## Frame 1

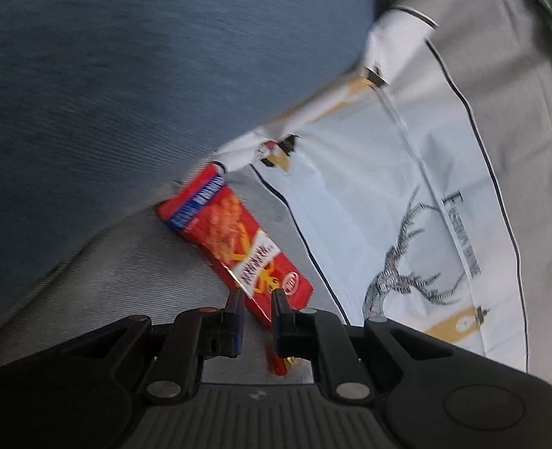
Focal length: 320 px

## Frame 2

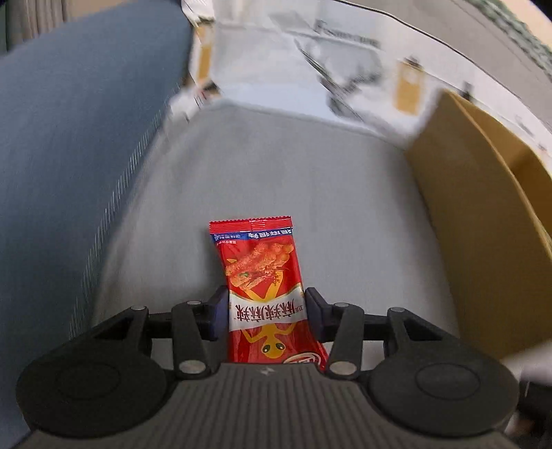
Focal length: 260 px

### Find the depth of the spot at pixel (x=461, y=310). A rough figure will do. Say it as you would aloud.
twenty-one centimetres

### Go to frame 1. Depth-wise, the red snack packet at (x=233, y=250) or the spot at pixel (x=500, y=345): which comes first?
the red snack packet at (x=233, y=250)

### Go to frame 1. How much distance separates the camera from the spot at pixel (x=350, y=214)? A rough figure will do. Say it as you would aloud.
thirty-nine centimetres

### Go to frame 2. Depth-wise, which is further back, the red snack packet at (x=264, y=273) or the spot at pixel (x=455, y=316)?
the spot at pixel (x=455, y=316)

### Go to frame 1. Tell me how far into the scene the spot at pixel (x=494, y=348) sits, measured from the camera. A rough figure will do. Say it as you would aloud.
forty-six centimetres

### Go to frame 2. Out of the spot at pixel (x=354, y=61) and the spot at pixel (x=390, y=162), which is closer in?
the spot at pixel (x=390, y=162)

